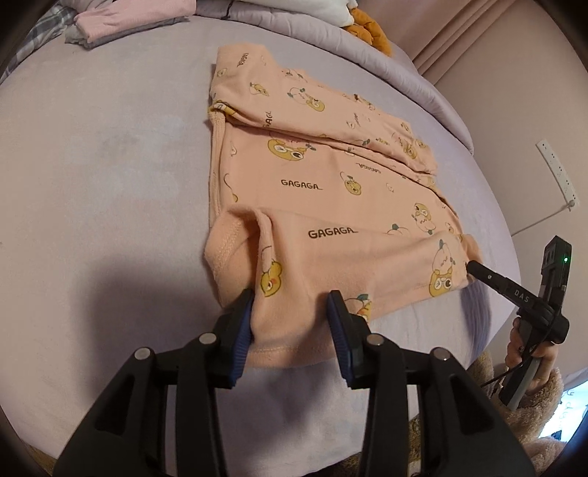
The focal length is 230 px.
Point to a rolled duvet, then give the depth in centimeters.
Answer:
[367, 62], 47.3 centimeters

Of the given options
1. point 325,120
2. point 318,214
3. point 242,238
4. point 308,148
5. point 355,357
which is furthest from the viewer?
point 325,120

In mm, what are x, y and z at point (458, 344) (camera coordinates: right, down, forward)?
(188, 120, 188)

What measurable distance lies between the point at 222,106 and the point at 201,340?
0.172 m

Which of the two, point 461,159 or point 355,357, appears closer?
point 355,357

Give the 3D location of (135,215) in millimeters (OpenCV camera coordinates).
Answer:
(-96, -15, 111)

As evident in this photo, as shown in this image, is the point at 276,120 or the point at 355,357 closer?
the point at 355,357

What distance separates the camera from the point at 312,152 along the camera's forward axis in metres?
0.200

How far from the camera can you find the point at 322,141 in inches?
8.35

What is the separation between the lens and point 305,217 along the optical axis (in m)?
0.137

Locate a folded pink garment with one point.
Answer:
(135,14)

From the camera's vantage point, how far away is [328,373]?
0.122 m

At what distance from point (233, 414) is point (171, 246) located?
100 mm

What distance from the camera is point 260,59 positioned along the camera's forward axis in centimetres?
18.9

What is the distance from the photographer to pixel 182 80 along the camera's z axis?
17.7cm

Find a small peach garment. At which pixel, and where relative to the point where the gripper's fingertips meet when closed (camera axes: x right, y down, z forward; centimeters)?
[323,176], offset (2.6, -9.1, 6.0)

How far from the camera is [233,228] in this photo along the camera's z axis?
125 millimetres

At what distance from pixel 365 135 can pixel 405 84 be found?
53.9cm

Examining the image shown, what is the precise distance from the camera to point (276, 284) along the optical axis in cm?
11.2

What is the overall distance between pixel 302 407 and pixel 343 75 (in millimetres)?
542
